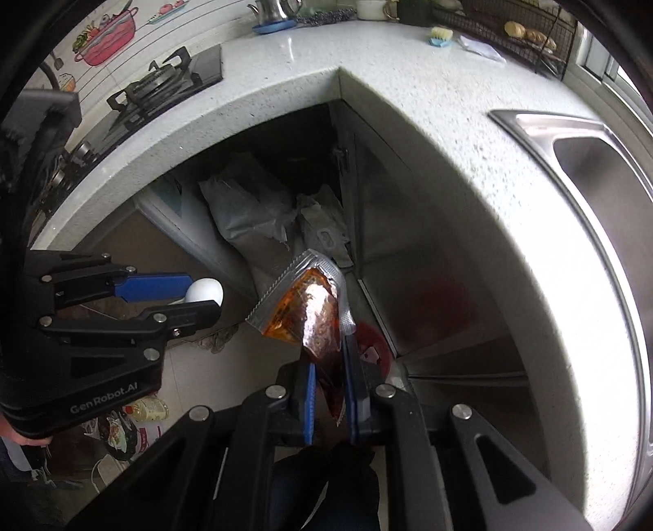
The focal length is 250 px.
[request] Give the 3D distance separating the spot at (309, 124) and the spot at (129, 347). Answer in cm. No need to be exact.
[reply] 53 centimetres.
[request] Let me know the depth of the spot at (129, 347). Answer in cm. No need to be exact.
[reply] 8 centimetres.
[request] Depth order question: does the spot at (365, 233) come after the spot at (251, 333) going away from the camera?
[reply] No.
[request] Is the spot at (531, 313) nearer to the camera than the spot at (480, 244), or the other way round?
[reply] The spot at (531, 313).
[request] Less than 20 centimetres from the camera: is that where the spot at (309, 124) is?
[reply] No.
